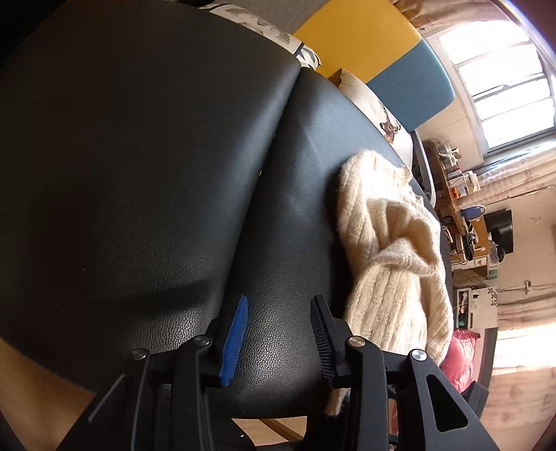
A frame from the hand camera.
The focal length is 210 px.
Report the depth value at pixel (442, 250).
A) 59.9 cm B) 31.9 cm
A
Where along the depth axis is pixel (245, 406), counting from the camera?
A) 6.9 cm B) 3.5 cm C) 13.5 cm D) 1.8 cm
C
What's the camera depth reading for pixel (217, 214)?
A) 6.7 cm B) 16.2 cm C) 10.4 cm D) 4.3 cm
B
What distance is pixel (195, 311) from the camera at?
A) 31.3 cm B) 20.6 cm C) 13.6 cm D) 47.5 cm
C
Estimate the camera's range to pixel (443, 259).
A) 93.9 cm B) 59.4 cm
B
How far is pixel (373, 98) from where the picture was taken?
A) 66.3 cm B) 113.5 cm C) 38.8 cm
A
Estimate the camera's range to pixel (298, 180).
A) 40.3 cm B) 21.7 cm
B
